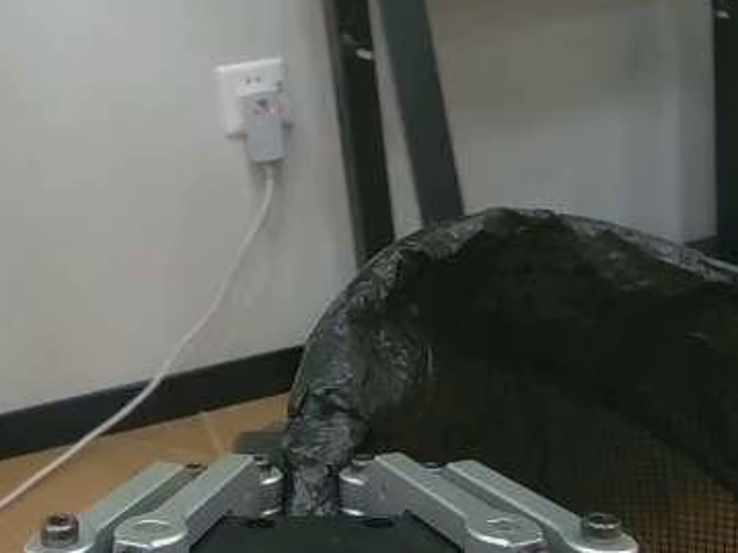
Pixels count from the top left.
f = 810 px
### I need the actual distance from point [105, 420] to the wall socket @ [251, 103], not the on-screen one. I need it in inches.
17.4 inches

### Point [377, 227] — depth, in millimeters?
944 millimeters

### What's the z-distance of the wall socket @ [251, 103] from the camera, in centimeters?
96.7 centimeters

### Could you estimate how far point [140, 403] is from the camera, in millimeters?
1021 millimeters

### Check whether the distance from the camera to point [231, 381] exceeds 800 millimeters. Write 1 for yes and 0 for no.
1

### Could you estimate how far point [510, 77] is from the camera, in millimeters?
1108 millimeters

